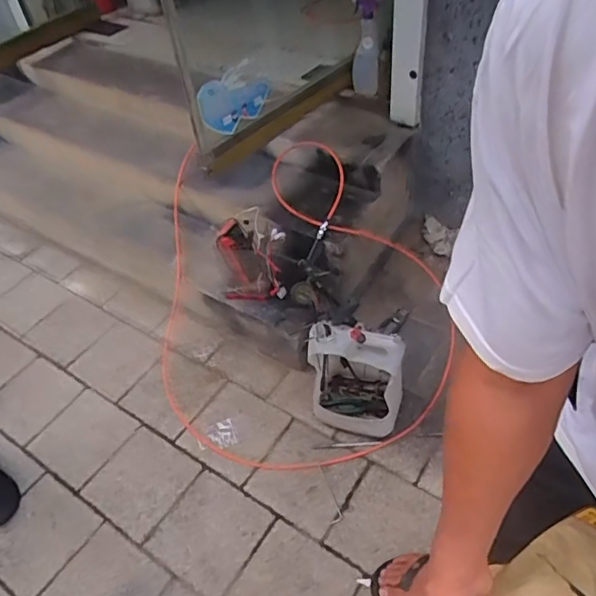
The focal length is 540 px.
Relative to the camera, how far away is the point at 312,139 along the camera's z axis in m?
1.66

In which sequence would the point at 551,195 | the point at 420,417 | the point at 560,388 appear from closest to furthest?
the point at 551,195 → the point at 560,388 → the point at 420,417

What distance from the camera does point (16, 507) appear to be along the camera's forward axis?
4.599ft

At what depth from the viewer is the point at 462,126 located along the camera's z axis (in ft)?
5.44

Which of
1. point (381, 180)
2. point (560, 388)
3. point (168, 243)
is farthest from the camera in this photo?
point (168, 243)

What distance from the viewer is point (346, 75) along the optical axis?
172.3cm

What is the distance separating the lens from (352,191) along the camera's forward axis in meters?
1.64

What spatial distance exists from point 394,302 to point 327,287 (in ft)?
0.98

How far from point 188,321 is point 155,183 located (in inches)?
21.62

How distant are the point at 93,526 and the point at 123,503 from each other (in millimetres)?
85

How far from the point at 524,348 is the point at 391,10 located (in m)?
1.57

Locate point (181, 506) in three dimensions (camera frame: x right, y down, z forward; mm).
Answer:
(-296, 529, 1370)

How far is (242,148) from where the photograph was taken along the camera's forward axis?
61.90 inches

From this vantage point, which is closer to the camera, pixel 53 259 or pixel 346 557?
pixel 346 557

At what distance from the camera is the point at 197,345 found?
1709mm

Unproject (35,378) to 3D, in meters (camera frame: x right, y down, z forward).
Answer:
(-0.809, 0.247, 1.665)

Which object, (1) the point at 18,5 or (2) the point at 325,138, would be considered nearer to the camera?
(2) the point at 325,138

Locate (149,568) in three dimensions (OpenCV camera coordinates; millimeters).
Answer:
(-352, 642, 1281)

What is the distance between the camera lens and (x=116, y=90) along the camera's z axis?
2044 millimetres

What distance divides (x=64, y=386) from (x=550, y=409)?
1.53m

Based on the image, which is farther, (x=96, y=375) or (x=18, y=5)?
(x=18, y=5)

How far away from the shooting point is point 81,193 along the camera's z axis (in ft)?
6.28

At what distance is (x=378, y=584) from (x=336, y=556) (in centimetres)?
11.7
